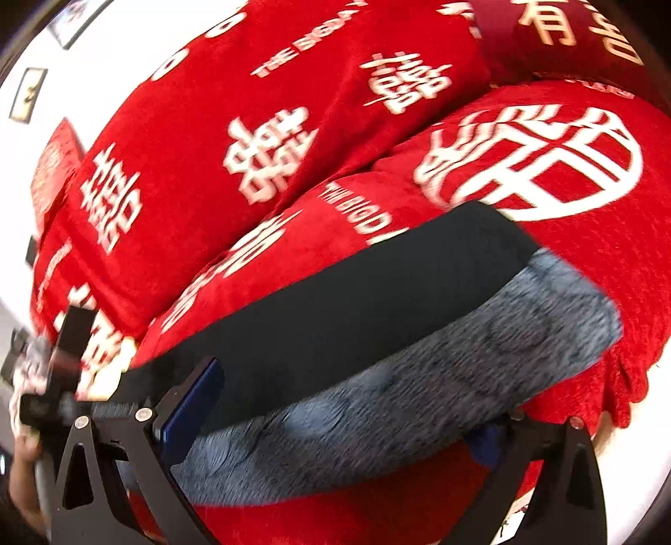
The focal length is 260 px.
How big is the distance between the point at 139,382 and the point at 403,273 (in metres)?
0.346

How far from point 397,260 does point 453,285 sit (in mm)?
42

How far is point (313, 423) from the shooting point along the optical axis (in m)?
0.120

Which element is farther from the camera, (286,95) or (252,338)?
(286,95)

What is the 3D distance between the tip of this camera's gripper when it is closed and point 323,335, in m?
0.024

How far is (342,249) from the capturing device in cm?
23.8

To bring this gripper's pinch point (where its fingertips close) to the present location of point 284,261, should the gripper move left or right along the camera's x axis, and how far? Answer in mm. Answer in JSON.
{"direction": "left", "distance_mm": 52}

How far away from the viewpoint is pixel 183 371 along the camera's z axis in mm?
214

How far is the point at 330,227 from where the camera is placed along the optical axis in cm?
29.2

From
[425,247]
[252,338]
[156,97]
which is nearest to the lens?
[425,247]

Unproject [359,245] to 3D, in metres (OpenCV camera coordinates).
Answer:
(0.027, -0.035, 0.229)

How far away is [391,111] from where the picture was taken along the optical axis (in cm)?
38.3

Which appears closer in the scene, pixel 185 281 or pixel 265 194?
pixel 265 194

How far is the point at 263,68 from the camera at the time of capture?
0.391 m

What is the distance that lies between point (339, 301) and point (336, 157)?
0.378 metres

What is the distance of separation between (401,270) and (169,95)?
2.096ft

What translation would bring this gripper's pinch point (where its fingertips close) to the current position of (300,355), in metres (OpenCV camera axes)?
(-0.018, 0.006, 0.022)

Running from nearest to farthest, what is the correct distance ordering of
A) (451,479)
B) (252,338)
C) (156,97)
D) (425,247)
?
(451,479) → (425,247) → (252,338) → (156,97)

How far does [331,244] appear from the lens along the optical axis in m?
0.260

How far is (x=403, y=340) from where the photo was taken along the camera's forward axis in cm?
12.3

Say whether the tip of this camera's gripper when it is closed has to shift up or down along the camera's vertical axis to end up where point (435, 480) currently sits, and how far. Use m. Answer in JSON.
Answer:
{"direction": "down", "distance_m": 0.061}

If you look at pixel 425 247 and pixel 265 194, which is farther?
pixel 265 194

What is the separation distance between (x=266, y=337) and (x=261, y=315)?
2.4cm

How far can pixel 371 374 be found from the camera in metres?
0.121

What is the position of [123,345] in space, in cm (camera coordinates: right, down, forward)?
(-63.4, 18.6, 59.3)

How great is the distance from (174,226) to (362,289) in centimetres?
49.9

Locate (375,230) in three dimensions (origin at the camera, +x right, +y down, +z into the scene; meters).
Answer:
(0.044, -0.052, 0.237)
